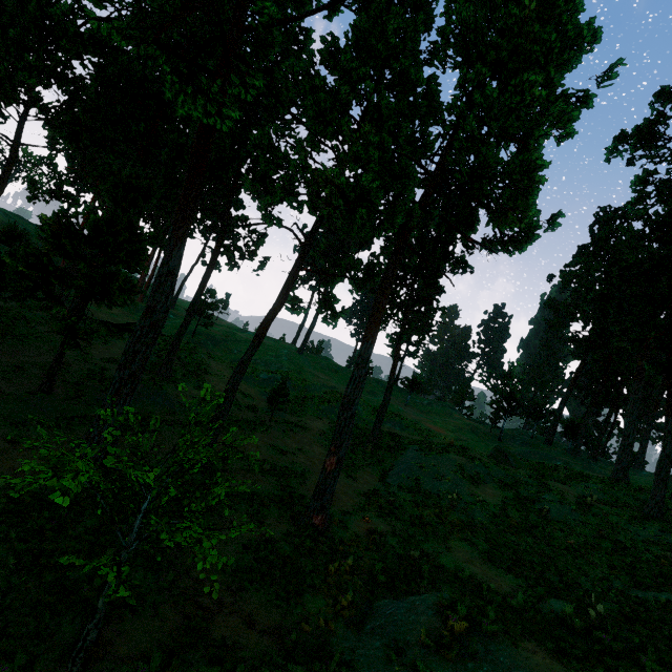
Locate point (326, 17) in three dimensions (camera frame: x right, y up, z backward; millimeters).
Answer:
(-552, 17620, -18578)

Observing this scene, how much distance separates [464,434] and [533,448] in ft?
24.5

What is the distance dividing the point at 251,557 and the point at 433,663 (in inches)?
225

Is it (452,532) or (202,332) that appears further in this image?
(202,332)

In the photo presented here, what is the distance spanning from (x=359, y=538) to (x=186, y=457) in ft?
31.1

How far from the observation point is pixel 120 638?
695cm

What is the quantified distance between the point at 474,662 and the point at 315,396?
29.3 metres

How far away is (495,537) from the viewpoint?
15078mm

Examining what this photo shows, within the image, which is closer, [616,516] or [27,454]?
[27,454]

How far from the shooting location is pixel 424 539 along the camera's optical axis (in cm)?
1395

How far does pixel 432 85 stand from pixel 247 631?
65.2 feet

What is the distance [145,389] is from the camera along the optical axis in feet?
65.7

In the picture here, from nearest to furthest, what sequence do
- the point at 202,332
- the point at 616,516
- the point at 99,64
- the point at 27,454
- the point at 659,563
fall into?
the point at 27,454 → the point at 659,563 → the point at 616,516 → the point at 99,64 → the point at 202,332

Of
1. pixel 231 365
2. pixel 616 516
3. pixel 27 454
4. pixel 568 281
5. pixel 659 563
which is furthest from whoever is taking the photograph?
pixel 568 281

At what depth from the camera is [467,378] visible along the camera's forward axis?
2616 inches

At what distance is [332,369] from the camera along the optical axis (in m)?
52.5

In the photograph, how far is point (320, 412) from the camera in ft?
109

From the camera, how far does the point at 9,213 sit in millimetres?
61906

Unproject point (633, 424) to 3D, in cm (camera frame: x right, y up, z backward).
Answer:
(2619, -781, -2956)

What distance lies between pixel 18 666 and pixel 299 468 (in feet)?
45.5

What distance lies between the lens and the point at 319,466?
20.6 m

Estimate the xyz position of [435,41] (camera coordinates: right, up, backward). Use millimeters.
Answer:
(4252, 12621, -14398)
